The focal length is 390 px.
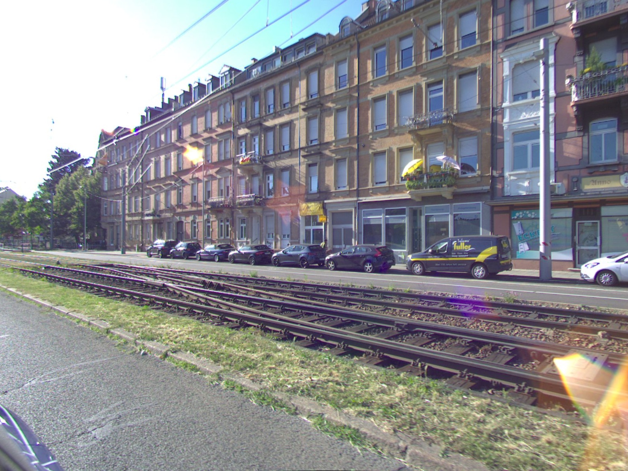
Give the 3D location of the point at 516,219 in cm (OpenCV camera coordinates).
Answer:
(1055, -78, 1997)

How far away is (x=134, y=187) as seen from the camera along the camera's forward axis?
52628mm

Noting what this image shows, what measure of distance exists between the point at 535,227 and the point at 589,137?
4.72 metres

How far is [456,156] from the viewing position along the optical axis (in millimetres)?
22198

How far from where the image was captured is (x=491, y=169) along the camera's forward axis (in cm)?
2078

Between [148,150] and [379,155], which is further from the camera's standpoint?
[148,150]

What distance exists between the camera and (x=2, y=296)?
34.9 feet

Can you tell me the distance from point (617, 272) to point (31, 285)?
19541 mm

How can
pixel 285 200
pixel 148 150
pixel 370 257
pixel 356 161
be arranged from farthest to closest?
pixel 148 150, pixel 285 200, pixel 356 161, pixel 370 257

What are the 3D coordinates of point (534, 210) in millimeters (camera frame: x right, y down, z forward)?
(11091, -1245, 19289)

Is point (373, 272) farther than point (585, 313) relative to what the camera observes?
Yes

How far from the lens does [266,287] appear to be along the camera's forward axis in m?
11.5

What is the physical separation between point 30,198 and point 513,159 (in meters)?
76.8

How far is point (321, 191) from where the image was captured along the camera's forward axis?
29.5 m

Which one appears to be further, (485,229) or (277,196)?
(277,196)

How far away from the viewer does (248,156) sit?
34236 mm

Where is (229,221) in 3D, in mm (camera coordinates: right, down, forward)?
(-8100, -1253, 37942)

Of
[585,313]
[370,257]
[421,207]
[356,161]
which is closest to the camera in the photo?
[585,313]

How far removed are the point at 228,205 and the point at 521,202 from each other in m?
26.1

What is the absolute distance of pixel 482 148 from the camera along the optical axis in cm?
2119

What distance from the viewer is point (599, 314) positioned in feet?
23.3

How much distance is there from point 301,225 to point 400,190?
30.2 feet

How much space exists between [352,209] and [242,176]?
1346cm
